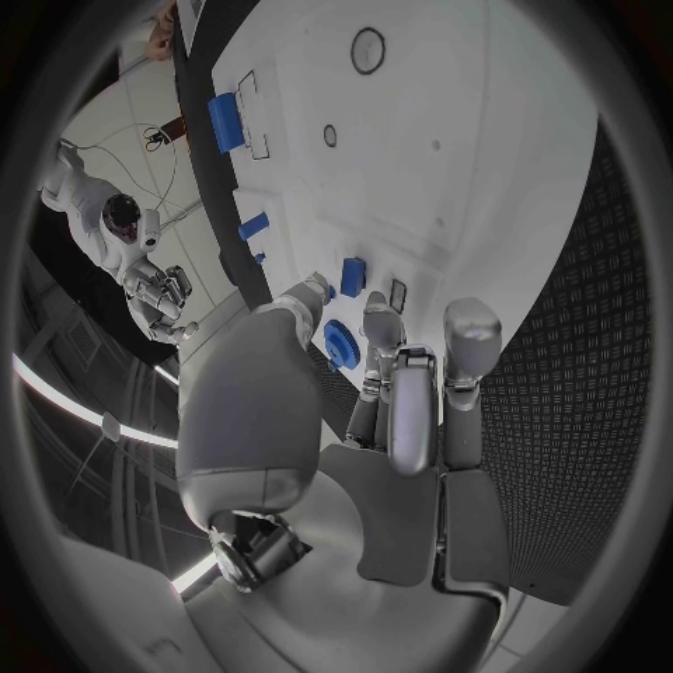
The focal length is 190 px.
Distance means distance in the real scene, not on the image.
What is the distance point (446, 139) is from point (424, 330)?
10.4 cm

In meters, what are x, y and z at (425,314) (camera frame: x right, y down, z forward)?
(0.061, -0.014, 0.130)

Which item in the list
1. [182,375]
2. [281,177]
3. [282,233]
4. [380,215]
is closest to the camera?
[380,215]

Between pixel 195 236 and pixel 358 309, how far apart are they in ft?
5.251

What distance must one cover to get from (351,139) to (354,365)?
19.7 cm

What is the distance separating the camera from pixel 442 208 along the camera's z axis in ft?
0.273

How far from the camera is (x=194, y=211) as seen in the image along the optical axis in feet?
3.419

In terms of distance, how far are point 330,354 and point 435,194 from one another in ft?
0.664

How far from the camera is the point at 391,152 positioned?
85 mm

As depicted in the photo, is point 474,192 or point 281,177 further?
point 281,177

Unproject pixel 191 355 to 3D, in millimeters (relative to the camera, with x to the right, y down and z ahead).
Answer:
(-1829, 166, 1928)

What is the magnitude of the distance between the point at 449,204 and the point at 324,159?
9.3cm

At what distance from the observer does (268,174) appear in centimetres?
19.0

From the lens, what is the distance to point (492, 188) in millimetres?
63

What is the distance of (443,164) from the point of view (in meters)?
0.071

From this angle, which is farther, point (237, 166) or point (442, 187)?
point (237, 166)

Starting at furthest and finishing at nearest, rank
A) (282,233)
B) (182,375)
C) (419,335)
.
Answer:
(182,375) > (282,233) > (419,335)

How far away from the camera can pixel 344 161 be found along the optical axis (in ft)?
0.358

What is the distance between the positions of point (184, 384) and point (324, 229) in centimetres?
234.0

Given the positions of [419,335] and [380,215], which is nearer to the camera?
[380,215]

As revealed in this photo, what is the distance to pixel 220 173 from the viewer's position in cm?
32.9

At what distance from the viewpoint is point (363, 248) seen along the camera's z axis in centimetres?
14.1

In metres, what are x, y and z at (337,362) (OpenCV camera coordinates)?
(-0.004, 0.026, 0.257)
